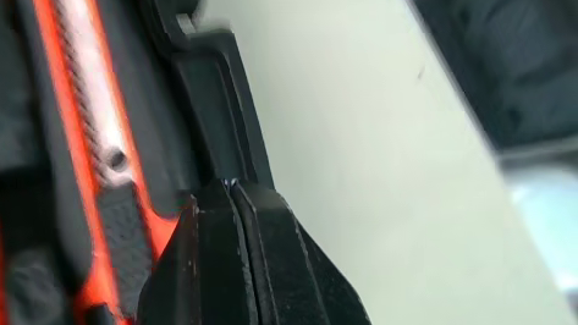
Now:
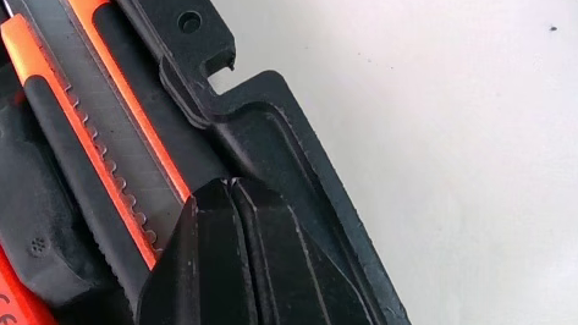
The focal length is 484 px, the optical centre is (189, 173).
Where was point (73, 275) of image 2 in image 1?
[16, 148]
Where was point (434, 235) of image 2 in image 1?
[310, 203]
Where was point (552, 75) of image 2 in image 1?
[415, 111]
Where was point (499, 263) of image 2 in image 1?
[351, 235]
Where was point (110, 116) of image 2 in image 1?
[85, 29]
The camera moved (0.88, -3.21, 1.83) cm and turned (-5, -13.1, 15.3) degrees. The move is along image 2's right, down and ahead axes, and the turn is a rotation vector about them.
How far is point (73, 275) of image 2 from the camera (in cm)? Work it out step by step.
Same point in image 1: (16, 148)
Lens distortion: small
Without the rotation = (16, 148) rotated by (5, 13.1, -15.3) degrees = (126, 138)
Disparity in y = 138 − 275 = -137 px
Pixels from centre = 138 − 173 = -35 px
Depth = (focal length × move down − pixels from centre × move ahead) ÷ disparity = (484 × (-3.21) − (-35) × 1.83) ÷ (-137) = (-1553.64 − (-64.05)) ÷ (-137) = -1489.59 ÷ (-137) = 10.9 cm
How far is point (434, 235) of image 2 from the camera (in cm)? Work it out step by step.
Same point in image 1: (310, 203)
Lens distortion: small
Without the rotation = (310, 203) rotated by (5, 13.1, -15.3) degrees = (434, 110)
Disparity in y = 110 − 235 = -125 px
Pixels from centre = 110 − 173 = -63 px
Depth = (focal length × move down − pixels from centre × move ahead) ÷ disparity = (484 × (-3.21) − (-63) × 1.83) ÷ (-125) = (-1553.64 − (-115.29)) ÷ (-125) = -1438.35 ÷ (-125) = 11.5 cm
